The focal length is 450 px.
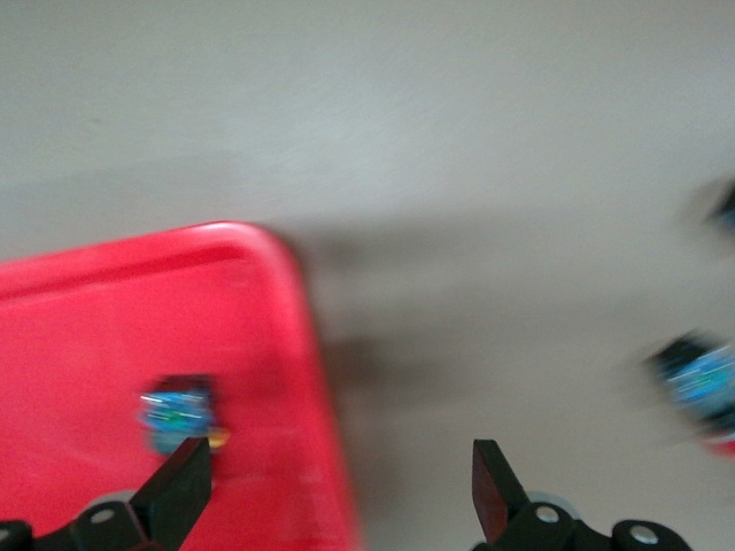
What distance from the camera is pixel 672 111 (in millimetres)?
263

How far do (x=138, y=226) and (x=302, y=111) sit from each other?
0.12 meters

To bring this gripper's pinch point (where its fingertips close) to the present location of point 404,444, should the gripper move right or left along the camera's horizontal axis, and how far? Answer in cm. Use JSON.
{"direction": "right", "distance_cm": 3.3}

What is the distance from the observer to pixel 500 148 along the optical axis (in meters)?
0.26

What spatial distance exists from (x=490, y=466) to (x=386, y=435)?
17.0 cm

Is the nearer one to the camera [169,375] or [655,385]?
[169,375]

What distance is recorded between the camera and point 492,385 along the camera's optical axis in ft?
0.95

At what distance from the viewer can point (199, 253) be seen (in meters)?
0.25

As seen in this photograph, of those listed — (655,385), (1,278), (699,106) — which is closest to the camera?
(1,278)

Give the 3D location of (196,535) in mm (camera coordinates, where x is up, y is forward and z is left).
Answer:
(-171, 295, 117)

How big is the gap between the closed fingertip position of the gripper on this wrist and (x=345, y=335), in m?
0.12

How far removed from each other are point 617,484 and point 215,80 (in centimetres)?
36.7

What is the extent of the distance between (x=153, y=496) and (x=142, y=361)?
178 mm

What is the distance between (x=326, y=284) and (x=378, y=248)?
0.124ft

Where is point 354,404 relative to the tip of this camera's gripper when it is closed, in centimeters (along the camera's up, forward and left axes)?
(-1.7, 12.1, 0.0)

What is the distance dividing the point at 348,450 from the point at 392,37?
25.2cm

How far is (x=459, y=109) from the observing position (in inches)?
10.06

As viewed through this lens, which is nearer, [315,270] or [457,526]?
[315,270]

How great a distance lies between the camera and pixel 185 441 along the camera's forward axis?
0.14m

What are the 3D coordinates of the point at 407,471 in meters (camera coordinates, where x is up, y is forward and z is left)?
(-0.127, 0.296, -0.024)

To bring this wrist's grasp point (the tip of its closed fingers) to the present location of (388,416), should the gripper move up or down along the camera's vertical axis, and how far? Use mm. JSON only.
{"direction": "down", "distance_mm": 25}

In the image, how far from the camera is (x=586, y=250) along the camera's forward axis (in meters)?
0.28

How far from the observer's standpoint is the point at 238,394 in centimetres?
27.8

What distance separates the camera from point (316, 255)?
0.27m

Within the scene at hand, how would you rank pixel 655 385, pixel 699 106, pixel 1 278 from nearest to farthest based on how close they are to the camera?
pixel 1 278 → pixel 699 106 → pixel 655 385

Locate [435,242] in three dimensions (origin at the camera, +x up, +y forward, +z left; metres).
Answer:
(0.023, 0.269, -0.039)

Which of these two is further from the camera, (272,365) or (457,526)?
(457,526)
